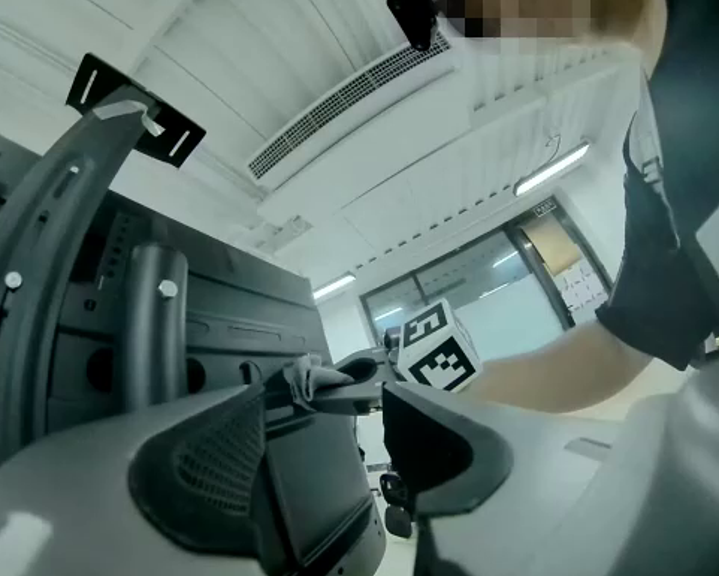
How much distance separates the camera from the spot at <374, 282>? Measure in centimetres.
385.4 cm

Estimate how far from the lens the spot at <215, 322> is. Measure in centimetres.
20.8 cm

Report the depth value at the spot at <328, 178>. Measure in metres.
1.437 m

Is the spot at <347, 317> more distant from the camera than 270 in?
no

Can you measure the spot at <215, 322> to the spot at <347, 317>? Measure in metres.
3.653 m

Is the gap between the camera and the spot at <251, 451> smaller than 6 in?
yes

